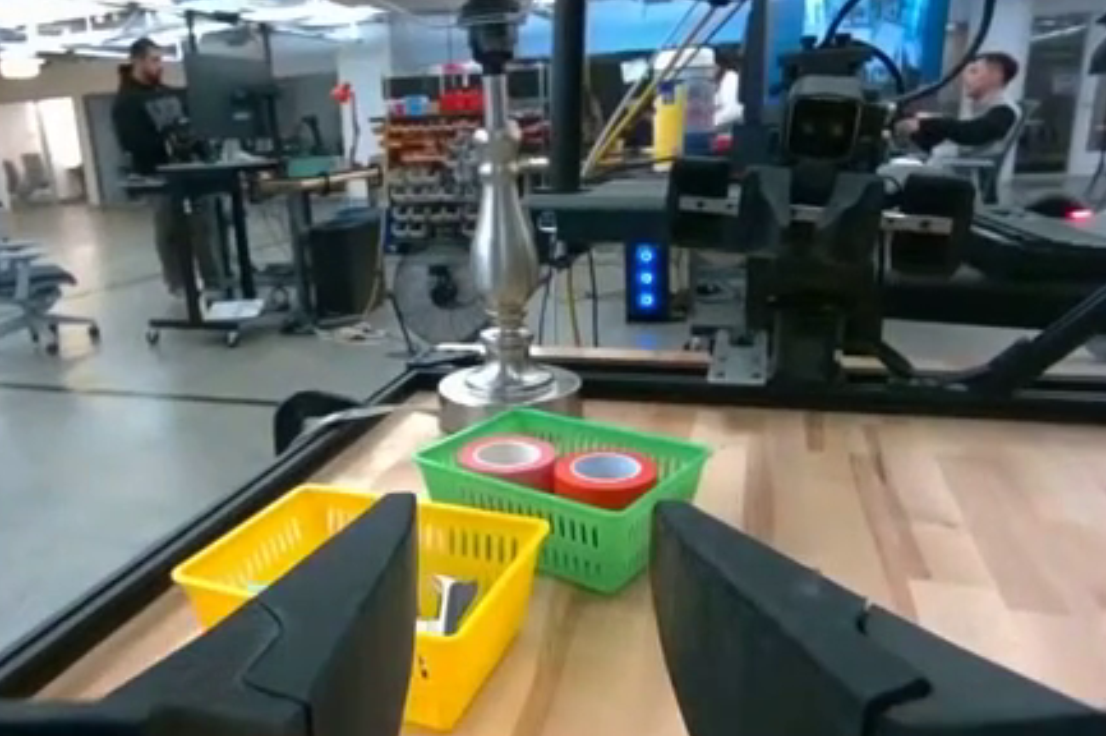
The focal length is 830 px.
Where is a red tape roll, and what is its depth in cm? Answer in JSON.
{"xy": [601, 479], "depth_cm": 49.2}
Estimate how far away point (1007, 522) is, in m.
0.51
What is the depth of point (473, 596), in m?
0.44
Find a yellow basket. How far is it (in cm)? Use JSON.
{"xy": [478, 545], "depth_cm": 44.6}
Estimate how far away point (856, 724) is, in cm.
6.0
